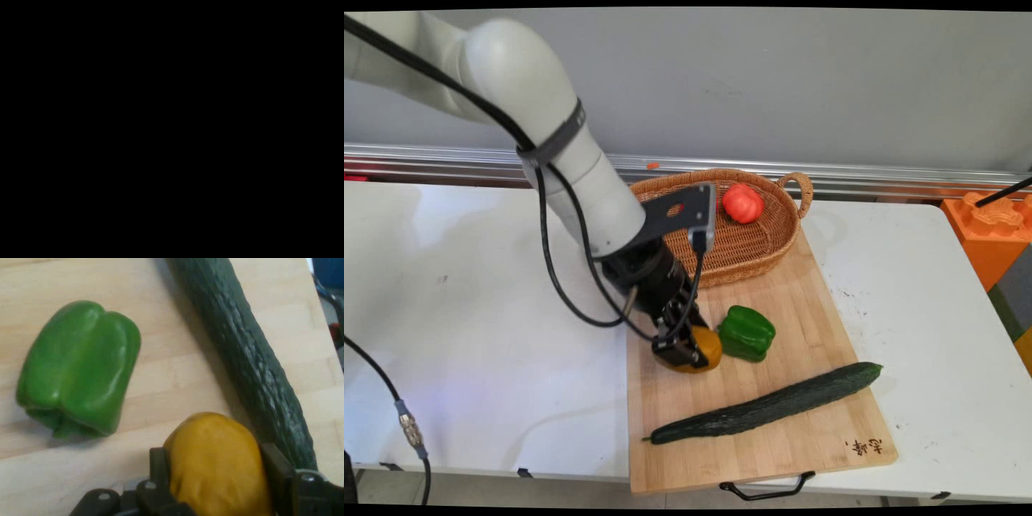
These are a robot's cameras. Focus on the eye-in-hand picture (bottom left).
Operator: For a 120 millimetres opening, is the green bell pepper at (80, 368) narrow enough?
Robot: yep
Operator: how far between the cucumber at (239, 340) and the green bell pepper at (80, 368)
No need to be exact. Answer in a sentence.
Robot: My estimate is 112 millimetres.
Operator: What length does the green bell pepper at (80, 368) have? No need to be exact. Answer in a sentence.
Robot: My estimate is 89 millimetres.
